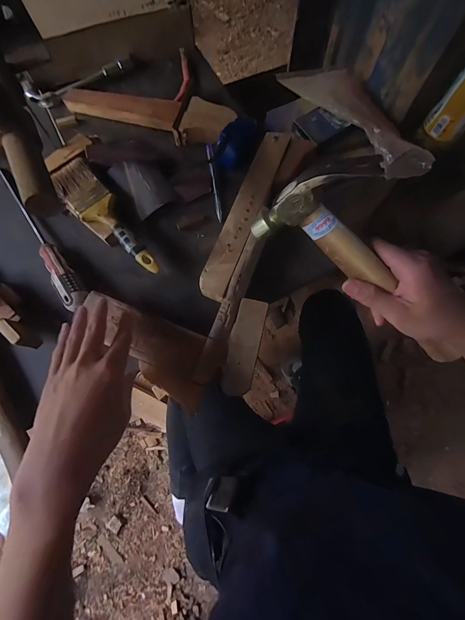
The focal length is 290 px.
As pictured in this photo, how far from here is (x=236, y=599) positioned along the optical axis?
298mm

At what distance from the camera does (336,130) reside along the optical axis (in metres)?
0.47

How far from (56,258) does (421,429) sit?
4.639 feet

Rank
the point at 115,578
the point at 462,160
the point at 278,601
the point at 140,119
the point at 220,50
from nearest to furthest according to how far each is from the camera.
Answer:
the point at 278,601 < the point at 140,119 < the point at 462,160 < the point at 115,578 < the point at 220,50

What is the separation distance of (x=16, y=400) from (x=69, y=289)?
15.4 centimetres

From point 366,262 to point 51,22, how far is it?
741 mm

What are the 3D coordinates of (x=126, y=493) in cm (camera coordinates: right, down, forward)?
(-42.3, 72.9, 116.8)

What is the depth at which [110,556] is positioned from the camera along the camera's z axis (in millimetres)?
1107

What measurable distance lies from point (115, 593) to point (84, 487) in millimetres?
1266

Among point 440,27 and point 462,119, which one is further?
point 462,119

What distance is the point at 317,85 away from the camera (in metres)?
0.46

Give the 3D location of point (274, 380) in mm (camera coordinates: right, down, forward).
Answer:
(170, 289, 1198)

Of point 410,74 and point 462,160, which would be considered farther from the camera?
point 462,160

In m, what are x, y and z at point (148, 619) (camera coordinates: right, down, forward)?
(-0.305, 1.129, 1.068)

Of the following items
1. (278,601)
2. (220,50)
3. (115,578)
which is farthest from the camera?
(220,50)

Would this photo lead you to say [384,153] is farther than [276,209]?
Yes

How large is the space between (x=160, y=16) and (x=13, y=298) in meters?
0.54

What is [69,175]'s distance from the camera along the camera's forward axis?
1.443 ft

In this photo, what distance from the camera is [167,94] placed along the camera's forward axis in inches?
22.38

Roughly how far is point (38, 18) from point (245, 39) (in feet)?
5.92

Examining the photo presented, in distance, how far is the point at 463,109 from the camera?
433mm

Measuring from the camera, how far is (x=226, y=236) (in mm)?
398

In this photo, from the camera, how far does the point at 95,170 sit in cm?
45.1
